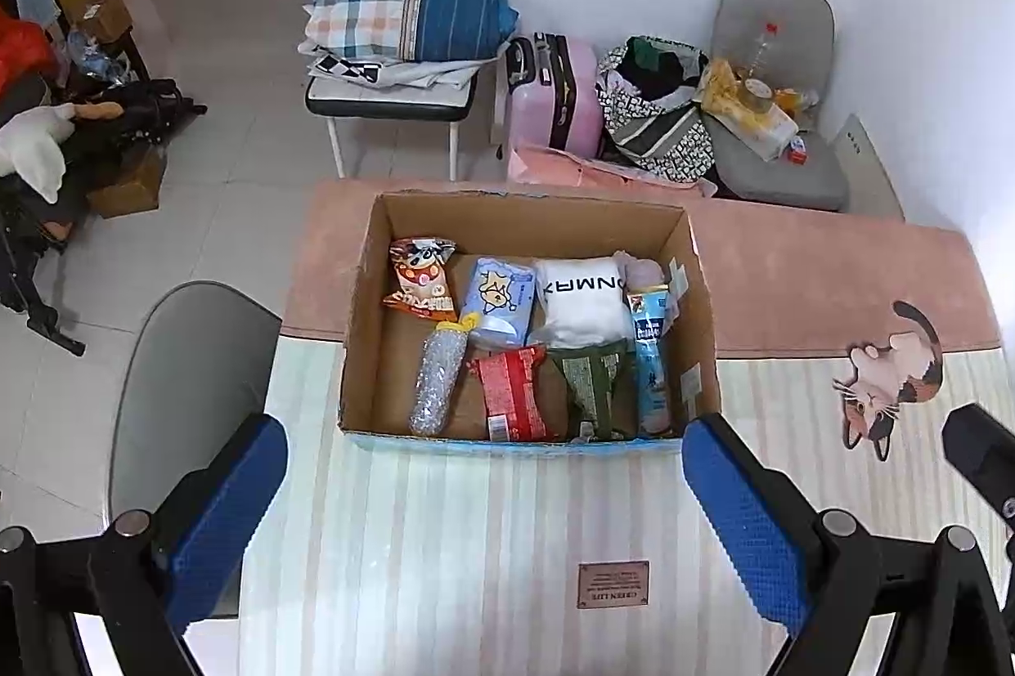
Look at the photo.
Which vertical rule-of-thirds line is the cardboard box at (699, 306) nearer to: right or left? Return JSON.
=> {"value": "right"}
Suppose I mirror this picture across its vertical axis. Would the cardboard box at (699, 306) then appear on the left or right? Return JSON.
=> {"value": "left"}
